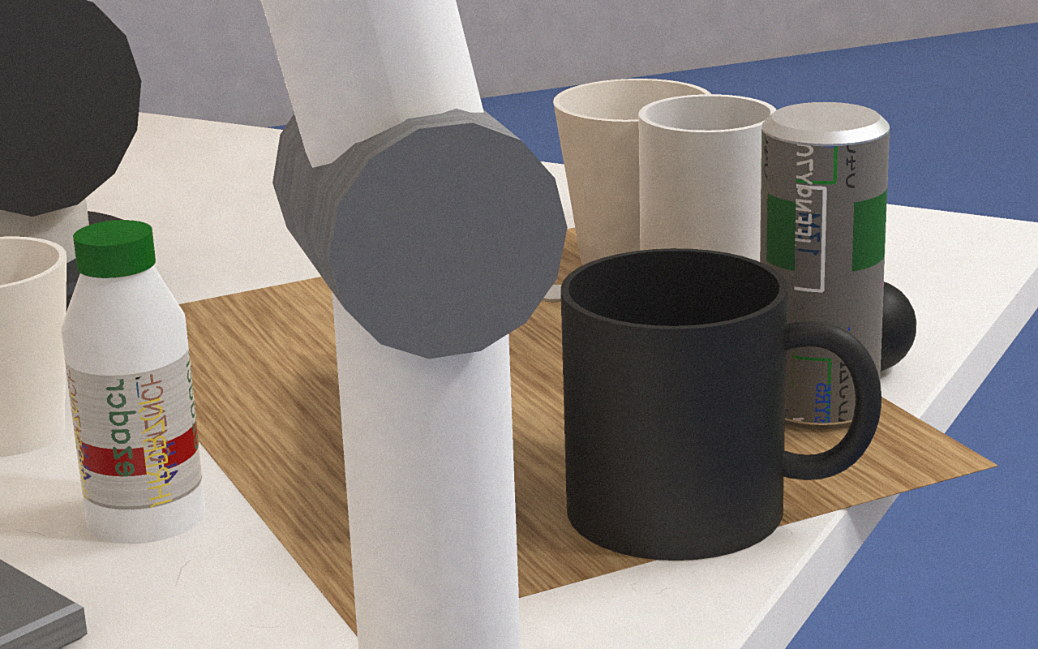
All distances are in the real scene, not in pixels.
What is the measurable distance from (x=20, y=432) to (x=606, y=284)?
0.267 metres

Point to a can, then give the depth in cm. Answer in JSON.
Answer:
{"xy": [825, 242], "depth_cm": 81.2}

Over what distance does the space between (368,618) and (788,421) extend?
1.093 feet

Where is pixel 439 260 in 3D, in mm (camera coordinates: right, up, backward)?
(-20, 16, -500)

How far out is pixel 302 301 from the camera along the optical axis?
1.013 m

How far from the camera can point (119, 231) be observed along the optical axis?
2.461ft

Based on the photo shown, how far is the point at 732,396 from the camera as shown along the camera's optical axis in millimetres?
723

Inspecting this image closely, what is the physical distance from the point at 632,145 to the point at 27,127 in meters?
0.297

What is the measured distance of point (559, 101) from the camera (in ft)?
3.360

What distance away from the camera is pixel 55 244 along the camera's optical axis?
863 millimetres

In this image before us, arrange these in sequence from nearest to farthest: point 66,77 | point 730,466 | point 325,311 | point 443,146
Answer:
point 443,146 < point 730,466 < point 66,77 < point 325,311

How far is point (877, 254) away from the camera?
82.4 cm

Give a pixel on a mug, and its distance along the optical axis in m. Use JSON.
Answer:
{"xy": [689, 401], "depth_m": 0.719}

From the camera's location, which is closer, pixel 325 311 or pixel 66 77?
pixel 66 77

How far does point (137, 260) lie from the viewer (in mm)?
742

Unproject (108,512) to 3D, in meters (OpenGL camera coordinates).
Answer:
(-0.162, -0.074, -0.769)

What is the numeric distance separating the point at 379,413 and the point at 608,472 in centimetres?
22.6

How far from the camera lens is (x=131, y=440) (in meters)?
0.756

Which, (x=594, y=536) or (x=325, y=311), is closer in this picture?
(x=594, y=536)
